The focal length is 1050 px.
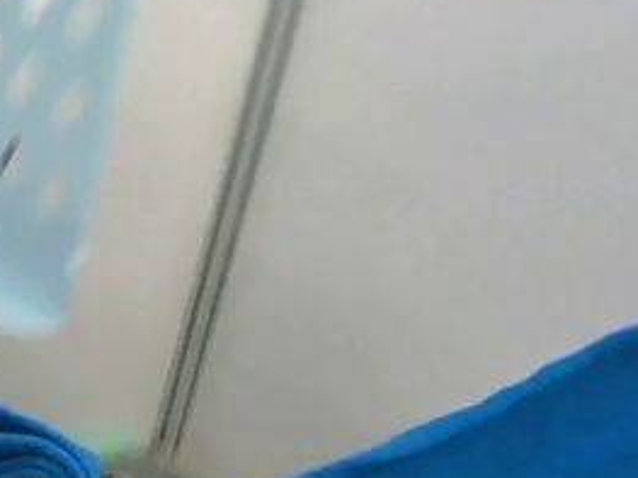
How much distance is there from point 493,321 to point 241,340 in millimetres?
313

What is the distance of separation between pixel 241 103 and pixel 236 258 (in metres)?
0.176

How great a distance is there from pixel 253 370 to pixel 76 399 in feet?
0.674

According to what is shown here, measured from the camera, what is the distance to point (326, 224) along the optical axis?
1.125 meters

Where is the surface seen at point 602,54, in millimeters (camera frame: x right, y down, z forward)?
(223, -146, 941)

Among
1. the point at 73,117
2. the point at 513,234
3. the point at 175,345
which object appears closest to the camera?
the point at 73,117

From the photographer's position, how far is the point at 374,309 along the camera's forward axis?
43.29 inches

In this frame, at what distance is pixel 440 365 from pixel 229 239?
28.4 centimetres

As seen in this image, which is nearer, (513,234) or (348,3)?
(513,234)

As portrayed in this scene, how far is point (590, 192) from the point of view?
0.957 metres

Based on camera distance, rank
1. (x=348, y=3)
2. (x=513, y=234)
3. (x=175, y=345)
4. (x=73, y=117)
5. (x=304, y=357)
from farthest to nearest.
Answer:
(x=175, y=345)
(x=304, y=357)
(x=348, y=3)
(x=513, y=234)
(x=73, y=117)

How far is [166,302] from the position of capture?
1199mm

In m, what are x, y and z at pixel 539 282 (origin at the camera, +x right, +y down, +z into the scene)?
(0.189, 0.042, 0.989)

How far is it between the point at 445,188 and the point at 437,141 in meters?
0.043

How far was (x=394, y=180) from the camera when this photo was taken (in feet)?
3.503

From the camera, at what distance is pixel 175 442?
127.8cm

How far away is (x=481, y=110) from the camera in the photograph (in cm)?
100.8

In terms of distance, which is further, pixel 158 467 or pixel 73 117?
pixel 158 467

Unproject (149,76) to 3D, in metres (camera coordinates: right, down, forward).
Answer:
(-0.166, -0.157, 1.025)

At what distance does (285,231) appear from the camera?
115.8 centimetres

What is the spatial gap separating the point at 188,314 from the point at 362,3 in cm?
39.7

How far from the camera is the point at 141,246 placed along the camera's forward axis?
1123 millimetres
